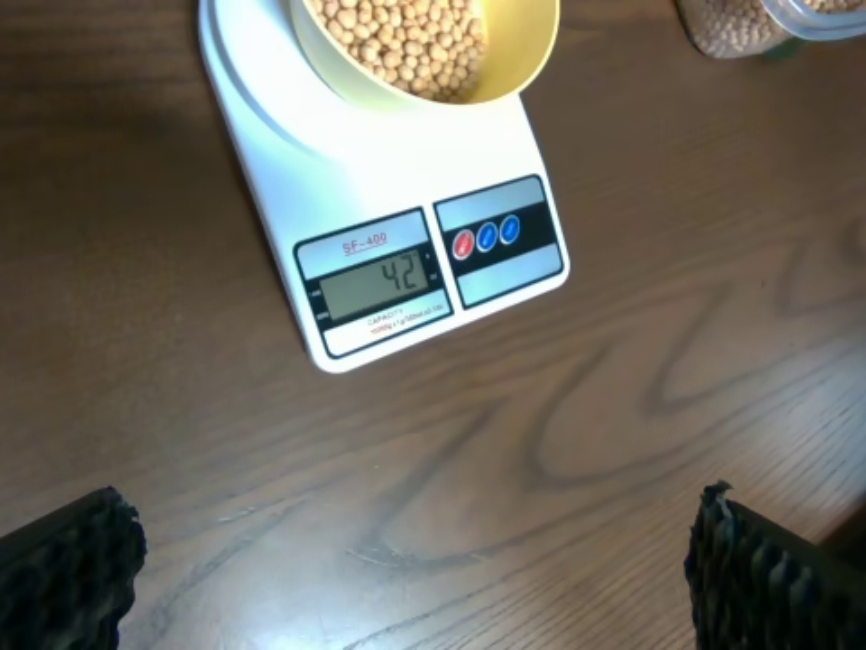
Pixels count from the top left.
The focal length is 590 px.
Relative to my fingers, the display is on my left.
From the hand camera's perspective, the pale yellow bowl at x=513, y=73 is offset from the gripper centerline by 5.8 centimetres up.
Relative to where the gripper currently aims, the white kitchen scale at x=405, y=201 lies 0.7 centimetres to the left and 0.1 centimetres up.
